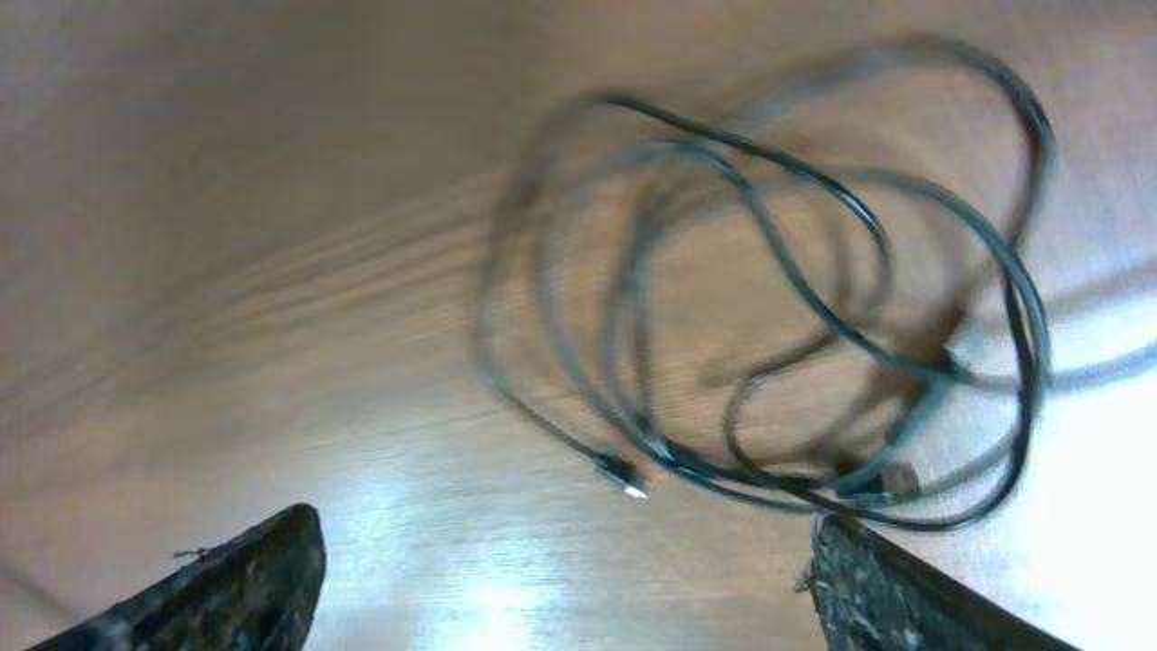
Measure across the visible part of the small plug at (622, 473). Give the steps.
True size ≈ 2.1 cm
Edge pixels: (601, 458), (640, 486)
Apparent size = √((640 − 601)² + (486 − 458)²) = 48 px
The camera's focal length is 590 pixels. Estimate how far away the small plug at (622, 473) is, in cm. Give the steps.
Distance from the camera = focal length × true size ÷ apparent size = 590 × 2.1 ÷ 48 = 25.8 cm
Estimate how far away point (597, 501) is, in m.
0.270
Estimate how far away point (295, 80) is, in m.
0.265
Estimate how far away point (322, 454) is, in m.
0.326
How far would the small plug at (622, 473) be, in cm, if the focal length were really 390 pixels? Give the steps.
Distance from the camera = focal length × true size ÷ apparent size = 390 × 2.1 ÷ 48 = 17.1 cm
